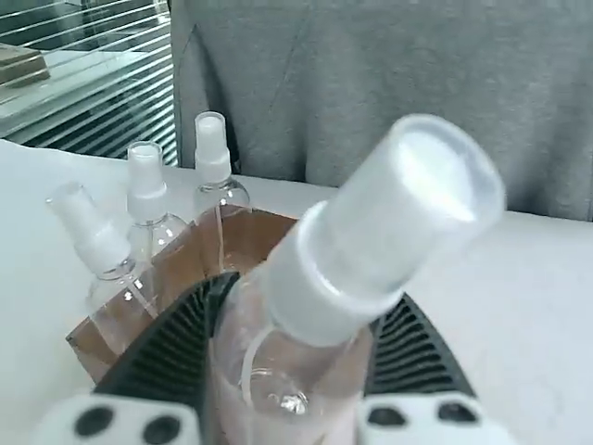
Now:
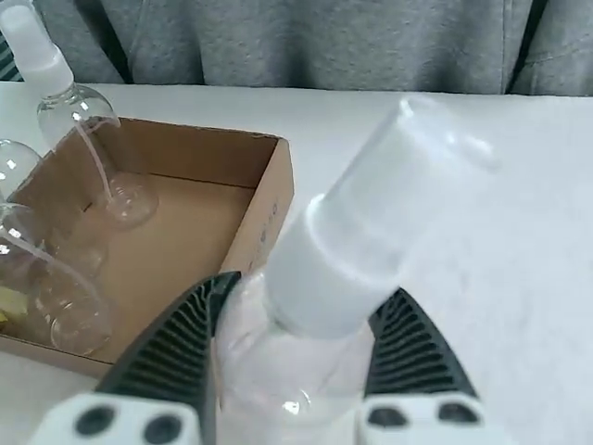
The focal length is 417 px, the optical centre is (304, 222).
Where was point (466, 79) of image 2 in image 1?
[552, 203]
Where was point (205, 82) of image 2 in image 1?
[306, 179]
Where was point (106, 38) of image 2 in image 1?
[228, 136]
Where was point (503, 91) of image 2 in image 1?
[588, 219]
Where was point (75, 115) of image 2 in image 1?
[223, 200]
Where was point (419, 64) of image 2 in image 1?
[507, 186]
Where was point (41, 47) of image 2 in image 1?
[217, 148]
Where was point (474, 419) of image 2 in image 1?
on the gripper
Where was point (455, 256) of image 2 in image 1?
[549, 373]
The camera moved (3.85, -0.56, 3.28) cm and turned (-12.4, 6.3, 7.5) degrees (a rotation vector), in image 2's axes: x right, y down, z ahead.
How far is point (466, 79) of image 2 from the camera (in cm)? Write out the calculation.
Match in image 1: (552, 203)
Lens distortion: small
With the camera's turn undone = (552, 203) rotated by (12.4, -6.3, -7.5) degrees = (492, 85)
Disparity in x = 492 - 466 = 26 px
Pixels from centre = 492 - 304 = 188 px
Depth = (focal length * move right - pixels from centre * move ahead) / disparity = (417 * 3.85 - 188 * 3.28) / 26 = (1605.45 - 616.64) / 26 = 988.81 / 26 = 38.0 cm
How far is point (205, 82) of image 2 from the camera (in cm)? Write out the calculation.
Match in image 1: (306, 179)
Lens distortion: small
With the camera's turn undone = (306, 179) rotated by (12.4, -6.3, -7.5) degrees = (247, 87)
Disparity in x = 247 - 205 = 42 px
Pixels from centre = 247 - 304 = -57 px
Depth = (focal length * move right - pixels from centre * move ahead) / disparity = (417 * 3.85 - (-57) * 3.28) / 42 = (1605.45 - (-186.96)) / 42 = 1792.41 / 42 = 42.7 cm
